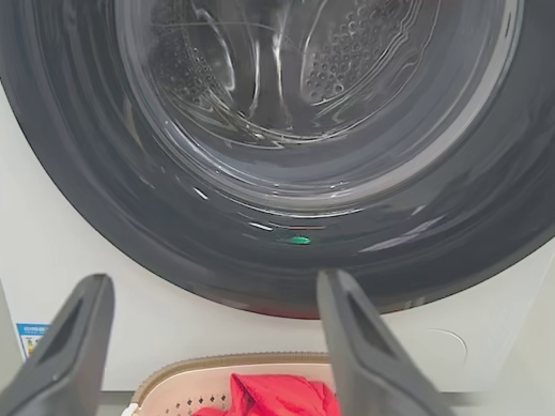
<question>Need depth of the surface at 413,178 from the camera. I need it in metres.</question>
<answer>about 0.440 meters</answer>
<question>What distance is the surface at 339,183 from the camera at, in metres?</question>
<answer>about 0.473 meters</answer>
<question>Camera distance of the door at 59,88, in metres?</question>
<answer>about 0.368 meters</answer>
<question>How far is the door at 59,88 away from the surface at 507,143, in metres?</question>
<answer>about 0.329 meters</answer>
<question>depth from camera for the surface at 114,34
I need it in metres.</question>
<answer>about 0.387 meters</answer>
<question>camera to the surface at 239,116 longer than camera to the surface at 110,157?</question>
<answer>yes</answer>
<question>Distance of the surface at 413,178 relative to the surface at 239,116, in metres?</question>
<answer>about 0.156 meters</answer>
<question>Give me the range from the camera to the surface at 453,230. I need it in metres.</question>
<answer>about 0.416 meters</answer>
